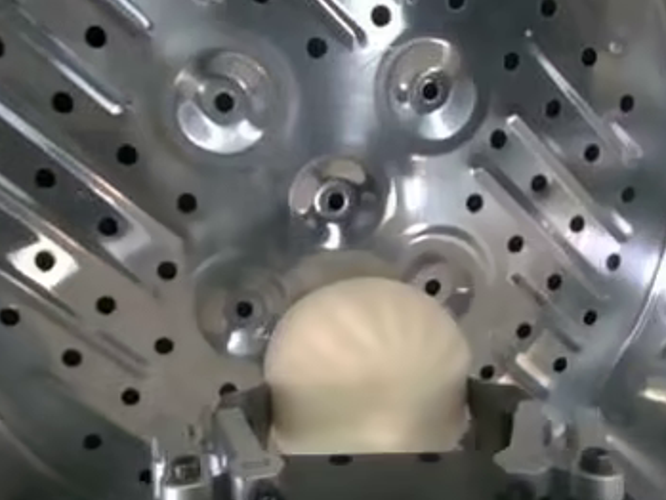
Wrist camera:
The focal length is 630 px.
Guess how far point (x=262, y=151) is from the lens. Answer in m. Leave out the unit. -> 0.223
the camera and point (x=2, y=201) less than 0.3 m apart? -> Yes.
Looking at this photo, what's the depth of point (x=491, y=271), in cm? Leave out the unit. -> 25.1
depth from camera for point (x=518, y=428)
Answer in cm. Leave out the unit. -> 18.0
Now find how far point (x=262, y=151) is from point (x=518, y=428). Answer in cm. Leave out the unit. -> 12.4
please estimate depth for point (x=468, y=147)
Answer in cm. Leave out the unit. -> 23.8
